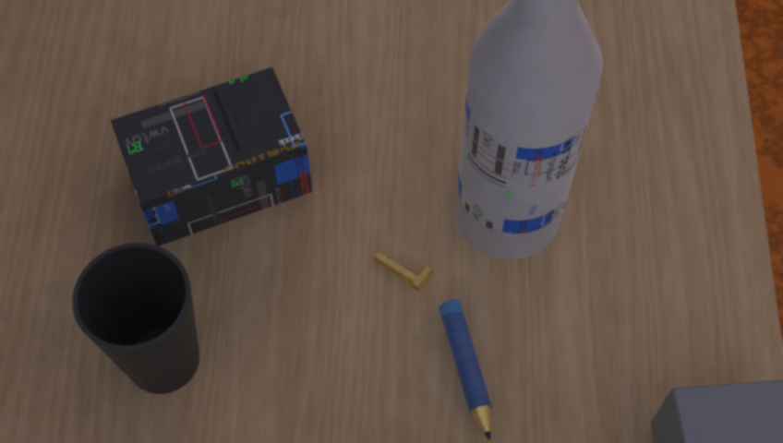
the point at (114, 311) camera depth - 0.730 m
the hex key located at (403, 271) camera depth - 0.793 m
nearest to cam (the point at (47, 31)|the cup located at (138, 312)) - the cup located at (138, 312)
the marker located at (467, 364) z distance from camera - 0.754 m
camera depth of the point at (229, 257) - 0.807 m
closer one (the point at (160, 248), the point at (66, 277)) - the point at (160, 248)
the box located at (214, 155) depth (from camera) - 0.769 m
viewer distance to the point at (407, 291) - 0.795 m
